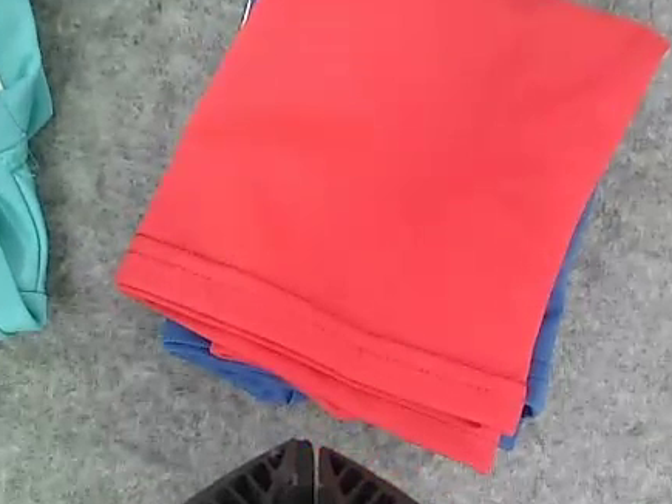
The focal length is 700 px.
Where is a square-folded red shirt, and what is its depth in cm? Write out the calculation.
Pixel: (399, 144)
Endpoints: (199, 104), (565, 250)
Apparent size = √((565 - 199)² + (250 - 104)²) = 394 px
Real size ≈ 13.0 cm
Distance = focal length × real size / apparent size = 700 × 13.0 / 394 = 23.1 cm
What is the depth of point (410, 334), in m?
0.224
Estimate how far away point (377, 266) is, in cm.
22.6
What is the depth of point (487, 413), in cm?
22.0
